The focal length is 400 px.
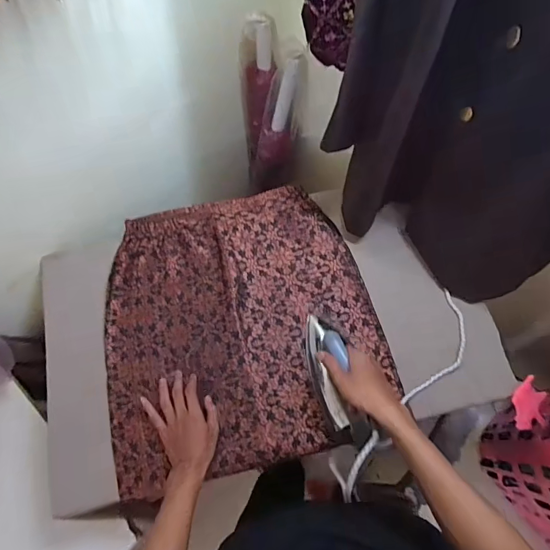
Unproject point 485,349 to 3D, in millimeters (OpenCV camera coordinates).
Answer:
(359, 127, 676)

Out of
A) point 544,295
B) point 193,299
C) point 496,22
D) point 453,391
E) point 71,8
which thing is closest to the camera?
point 496,22

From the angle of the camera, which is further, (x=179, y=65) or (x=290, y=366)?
(x=179, y=65)

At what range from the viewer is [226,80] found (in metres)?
0.869

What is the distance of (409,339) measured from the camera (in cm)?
77.4

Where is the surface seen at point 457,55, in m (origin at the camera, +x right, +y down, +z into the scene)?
(0.212, -0.253, 0.458)

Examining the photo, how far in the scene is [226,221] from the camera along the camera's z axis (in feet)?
2.571

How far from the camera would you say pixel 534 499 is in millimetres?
738

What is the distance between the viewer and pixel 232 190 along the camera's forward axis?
1094mm

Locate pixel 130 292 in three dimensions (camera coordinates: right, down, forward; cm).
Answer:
(-27.3, 3.4, 75.4)

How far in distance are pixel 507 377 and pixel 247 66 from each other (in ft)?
2.665

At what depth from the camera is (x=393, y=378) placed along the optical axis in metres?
0.673

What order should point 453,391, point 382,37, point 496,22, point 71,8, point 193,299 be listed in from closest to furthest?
point 496,22 < point 382,37 < point 71,8 < point 453,391 < point 193,299

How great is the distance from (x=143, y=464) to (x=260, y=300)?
13.04 inches

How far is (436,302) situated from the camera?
0.737 m

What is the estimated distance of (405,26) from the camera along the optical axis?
0.455 m

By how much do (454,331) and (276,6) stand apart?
71.4 cm

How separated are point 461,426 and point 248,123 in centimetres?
95.7

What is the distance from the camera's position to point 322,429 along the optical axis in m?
0.645

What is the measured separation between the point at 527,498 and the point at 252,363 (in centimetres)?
59.8

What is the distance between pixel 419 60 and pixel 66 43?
49.4 cm

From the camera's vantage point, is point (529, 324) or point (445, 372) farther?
point (529, 324)

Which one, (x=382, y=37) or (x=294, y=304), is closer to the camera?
(x=382, y=37)
